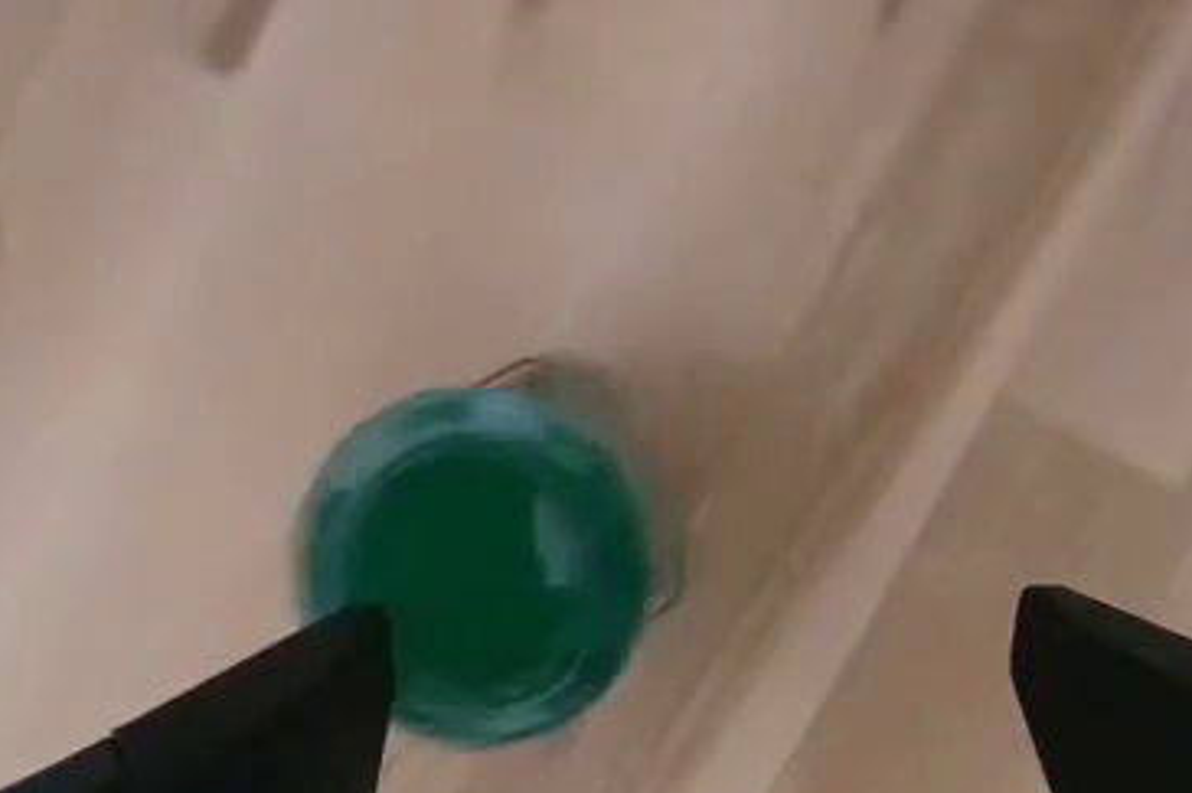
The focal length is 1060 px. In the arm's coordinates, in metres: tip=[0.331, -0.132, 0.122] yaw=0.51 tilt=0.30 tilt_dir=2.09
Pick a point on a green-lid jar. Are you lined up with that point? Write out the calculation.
Green-lid jar: pixel (484, 559)
Spot straight below the gripper: (649, 522)
Offset right in the image ≈ -0.024 m
Offset up in the image ≈ 0.008 m (as if seen from straight overhead; perspective puts the point's pixel below the landing spot)
Image right, in the arm's axes = (cos(yaw), sin(yaw)) = (cos(0.51), sin(0.51)) = (0.873, 0.488)
Image up, in the arm's axes = (-sin(yaw), cos(yaw)) = (-0.488, 0.873)
Move = offset right × image right + offset up × image up = -0.024 × (0.873, 0.488) + 0.008 × (-0.488, 0.873) = (-0.025, -0.005) m
Target = tip + move = (0.331, -0.132) + (-0.025, -0.005) = (0.306, -0.137) m
Distance to move = √((-0.025)² + (-0.005)²) = 0.025 m
Lined up (within 0.02 m)? 0.025 ≥ 0.02, so no
